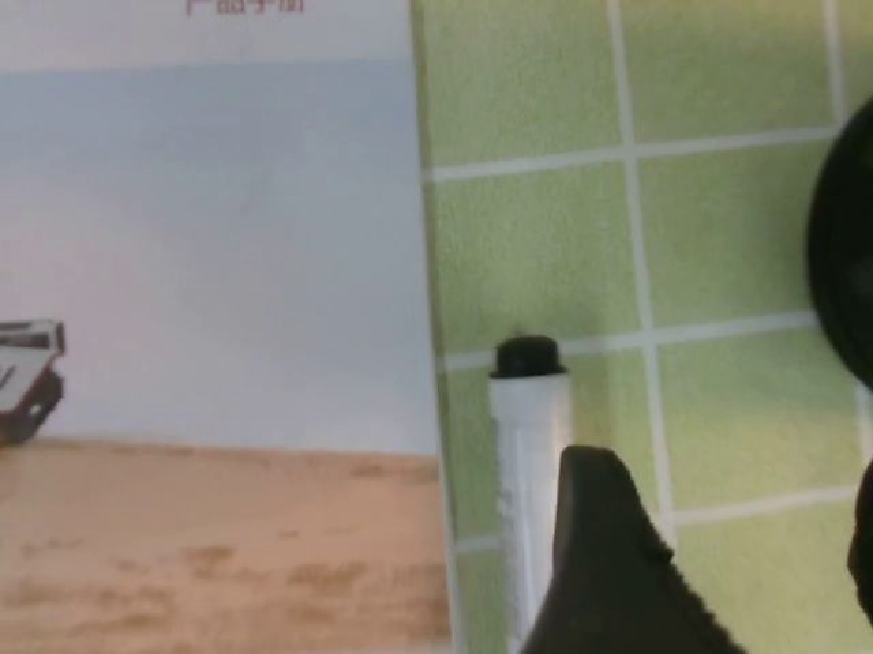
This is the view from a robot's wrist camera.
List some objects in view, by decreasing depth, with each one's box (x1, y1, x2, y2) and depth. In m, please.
- product manual booklet: [0, 0, 453, 654], 0.170 m
- black round object: [806, 99, 873, 388], 0.170 m
- black round object: [491, 335, 566, 379], 0.164 m
- white marker pen: [490, 337, 573, 654], 0.163 m

